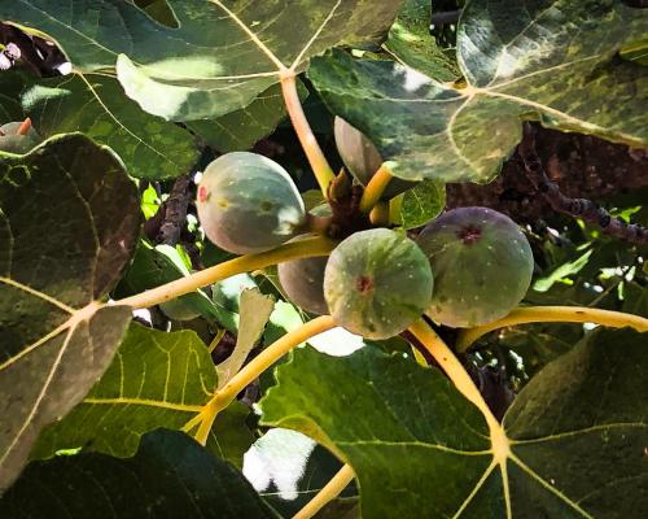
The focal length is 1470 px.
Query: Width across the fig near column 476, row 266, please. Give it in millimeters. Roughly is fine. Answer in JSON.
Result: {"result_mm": 44}
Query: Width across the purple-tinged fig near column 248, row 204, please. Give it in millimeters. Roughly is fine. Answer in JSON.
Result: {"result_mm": 41}
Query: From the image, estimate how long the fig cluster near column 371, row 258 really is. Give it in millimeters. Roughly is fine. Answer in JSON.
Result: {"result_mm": 128}
